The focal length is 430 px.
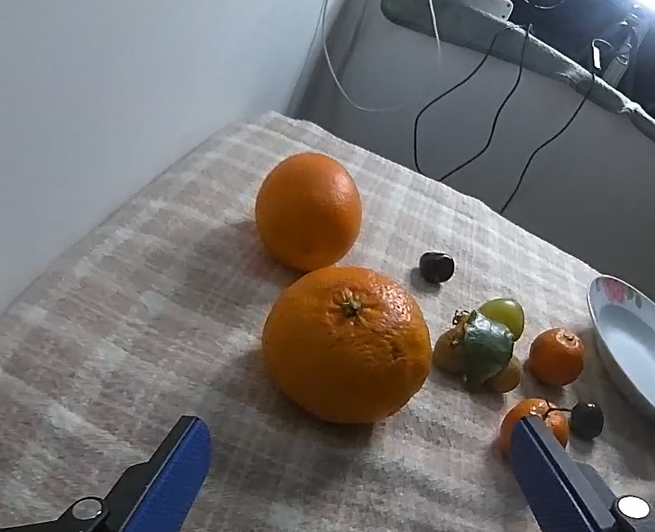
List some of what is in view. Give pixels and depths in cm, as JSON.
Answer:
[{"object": "green grape", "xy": [503, 315], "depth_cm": 25.8}, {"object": "white floral plate", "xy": [644, 360], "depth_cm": 30.5}, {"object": "green leafy fruit", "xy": [485, 345], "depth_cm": 22.7}, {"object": "white cabinet wall", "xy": [126, 16], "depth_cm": 18.6}]

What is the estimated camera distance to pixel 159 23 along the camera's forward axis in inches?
8.58

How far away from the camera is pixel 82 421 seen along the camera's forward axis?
0.478ft

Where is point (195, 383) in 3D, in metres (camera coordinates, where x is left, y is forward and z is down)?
(0.059, 0.178, 0.051)

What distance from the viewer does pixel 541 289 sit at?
342mm

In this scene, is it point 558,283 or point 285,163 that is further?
point 558,283

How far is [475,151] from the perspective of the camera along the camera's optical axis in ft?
2.11

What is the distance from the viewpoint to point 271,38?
39.9cm

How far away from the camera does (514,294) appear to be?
1.051 feet

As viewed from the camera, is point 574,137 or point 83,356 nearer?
point 83,356

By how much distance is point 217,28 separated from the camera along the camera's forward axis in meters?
0.29

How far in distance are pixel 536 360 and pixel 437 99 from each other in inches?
19.23

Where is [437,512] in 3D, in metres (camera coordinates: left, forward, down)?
(-0.047, 0.160, 0.107)

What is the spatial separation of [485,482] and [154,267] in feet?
0.68

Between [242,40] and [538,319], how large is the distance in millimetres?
345

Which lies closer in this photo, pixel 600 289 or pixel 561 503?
pixel 561 503

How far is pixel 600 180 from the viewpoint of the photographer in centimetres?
61.2

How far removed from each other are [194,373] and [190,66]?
0.738 ft
